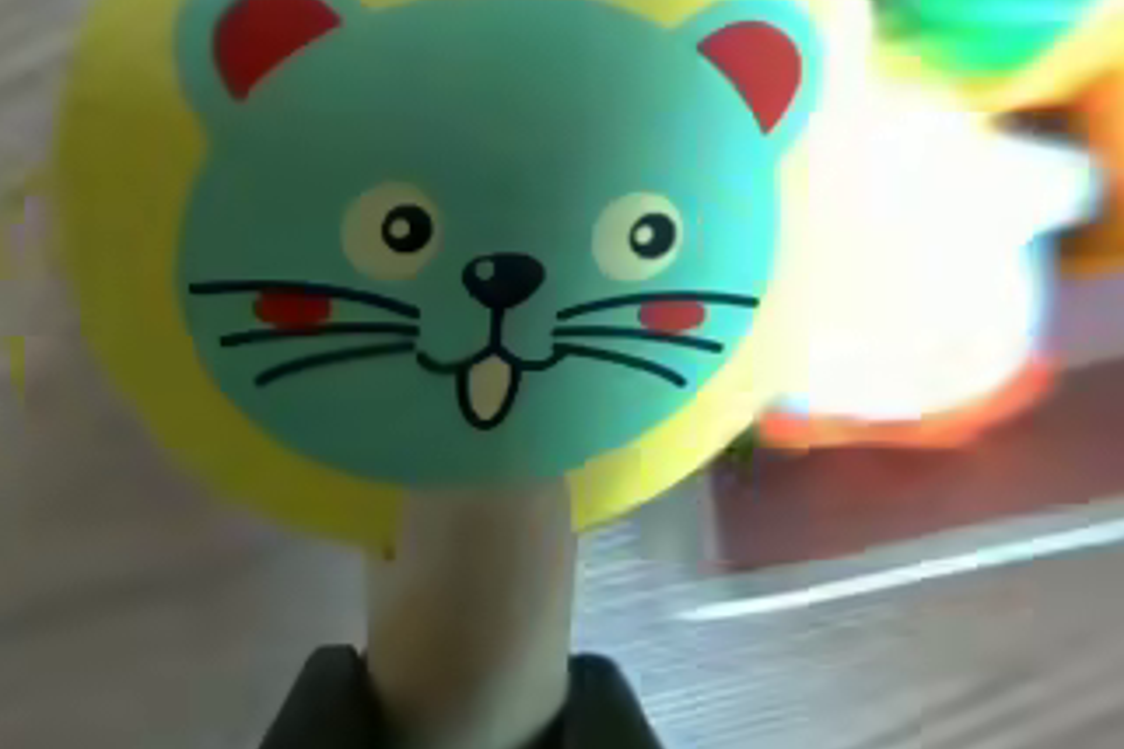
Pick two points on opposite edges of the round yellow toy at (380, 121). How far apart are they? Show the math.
Real size ~ 5.3 cm
Endpoints: (78, 50), (811, 224)
Size in pixels = sqrt((811 - 78)**2 + (224 - 50)**2) = 753 px
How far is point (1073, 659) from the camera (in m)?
0.324
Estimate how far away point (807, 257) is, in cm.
8.3
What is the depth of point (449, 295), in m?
0.075
